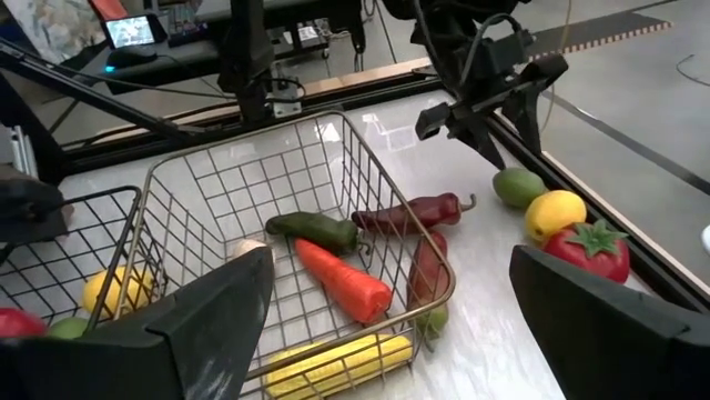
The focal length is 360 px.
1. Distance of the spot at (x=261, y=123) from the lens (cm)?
Approx. 66.3 centimetres
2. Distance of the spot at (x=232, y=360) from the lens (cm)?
Approx. 8.0 centimetres
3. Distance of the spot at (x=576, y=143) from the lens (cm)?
Approx. 190.2 centimetres
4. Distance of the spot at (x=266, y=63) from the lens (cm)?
Approx. 60.5 centimetres
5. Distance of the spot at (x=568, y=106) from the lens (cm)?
Approx. 220.0 centimetres
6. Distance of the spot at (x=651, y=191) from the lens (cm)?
Approx. 157.2 centimetres
